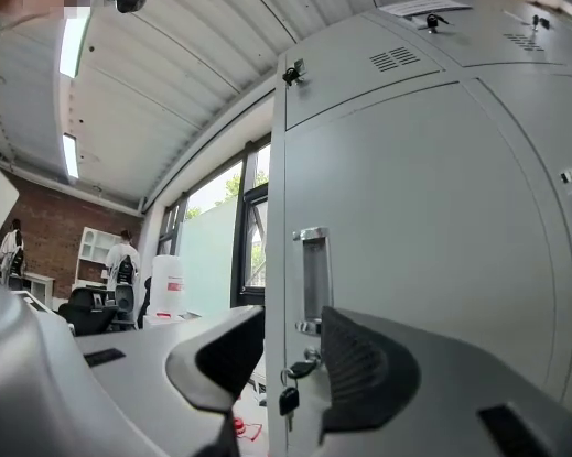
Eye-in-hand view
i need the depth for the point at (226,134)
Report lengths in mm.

1526mm

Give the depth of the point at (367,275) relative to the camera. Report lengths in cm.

13.1cm

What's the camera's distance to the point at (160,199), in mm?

2717mm

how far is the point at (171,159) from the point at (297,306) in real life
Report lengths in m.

2.899m

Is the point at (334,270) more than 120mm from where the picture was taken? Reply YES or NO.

YES

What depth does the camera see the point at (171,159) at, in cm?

215.8cm

